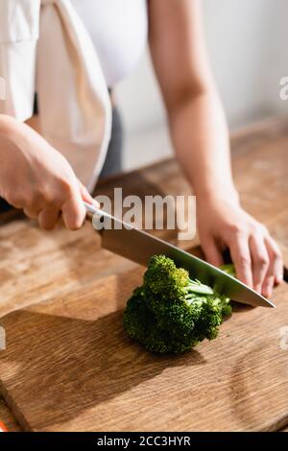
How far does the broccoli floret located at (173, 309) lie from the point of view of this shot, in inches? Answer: 37.7
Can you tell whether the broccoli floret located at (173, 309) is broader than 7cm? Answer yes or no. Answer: Yes
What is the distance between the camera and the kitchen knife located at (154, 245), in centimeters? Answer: 104.1
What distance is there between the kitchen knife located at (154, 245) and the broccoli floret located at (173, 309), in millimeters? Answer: 106
